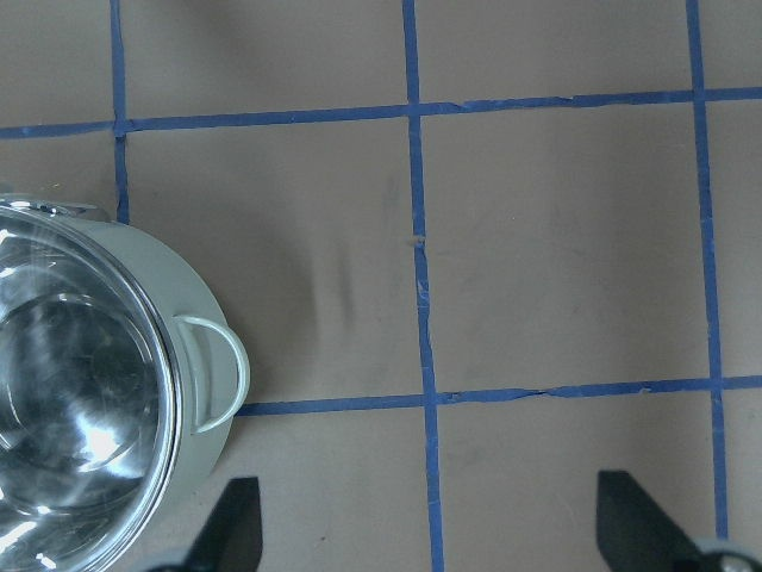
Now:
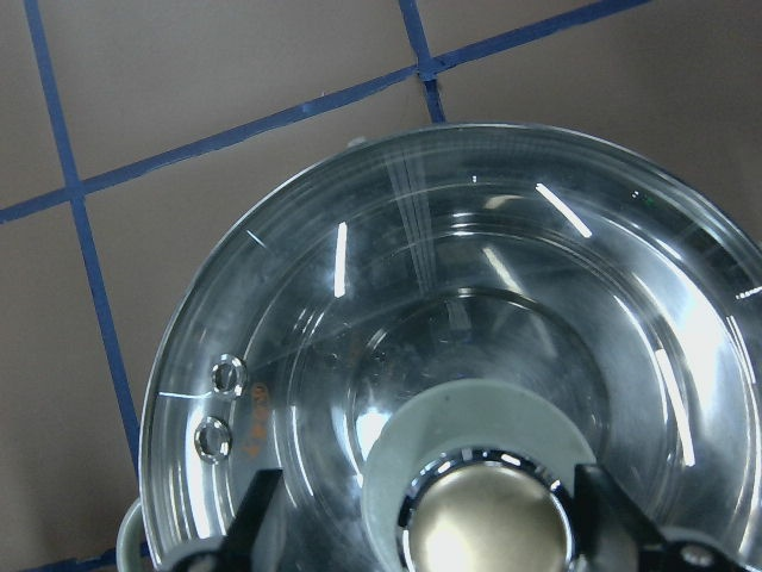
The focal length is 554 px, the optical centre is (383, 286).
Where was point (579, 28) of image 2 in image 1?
[232, 128]
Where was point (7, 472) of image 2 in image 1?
out of view
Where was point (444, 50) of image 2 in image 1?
[136, 116]
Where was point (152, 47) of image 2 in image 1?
out of view
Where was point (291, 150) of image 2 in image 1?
[8, 159]
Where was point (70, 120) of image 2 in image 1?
out of view
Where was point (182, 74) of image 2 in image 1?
out of view
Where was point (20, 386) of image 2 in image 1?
out of view
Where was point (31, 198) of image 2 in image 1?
out of view
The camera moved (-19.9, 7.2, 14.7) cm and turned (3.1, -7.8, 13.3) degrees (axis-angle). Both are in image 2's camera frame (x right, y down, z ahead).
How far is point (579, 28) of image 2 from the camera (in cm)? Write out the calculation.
Match in image 1: (232, 128)
Lens distortion: small
With the camera's turn undone = (232, 128) rotated by (-3.1, 7.8, -13.3) degrees = (284, 193)
Shift in x = 284 − 579 = -295 px
Pixels from centre = 284 − 383 = -99 px
Depth = (focal length × move right − pixels from centre × move ahead) ÷ shift = (554 × (-19.9) − (-99) × 14.7) ÷ (-295) = (-11024.6 − (-1455.3)) ÷ (-295) = -9569.3 ÷ (-295) = 32.4 cm
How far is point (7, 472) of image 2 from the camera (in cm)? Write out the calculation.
Match in image 1: out of view, so can't triangulate
Depth by eye ≈ 36.6 cm
